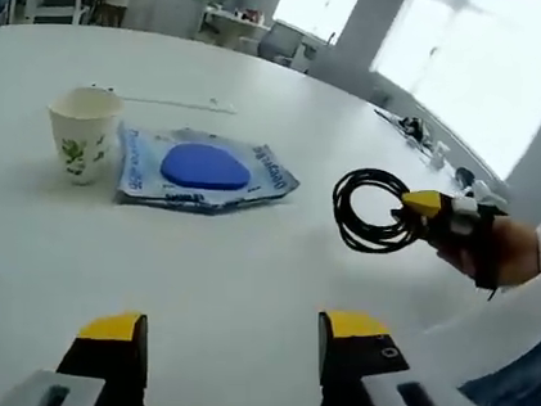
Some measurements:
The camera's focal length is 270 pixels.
nearer item, pixel (247,31) vs pixel (422,365): Pixel (422,365).
nearer item, pixel (90,140) vs pixel (238,90): Pixel (90,140).
nearer item, pixel (324,242) vs pixel (375,234): Pixel (375,234).
measured depth of pixel (330,79): 1511mm.
pixel (90,140)–pixel (375,234) distance: 302mm.
pixel (330,79) distance from pixel (324,242): 1459mm.
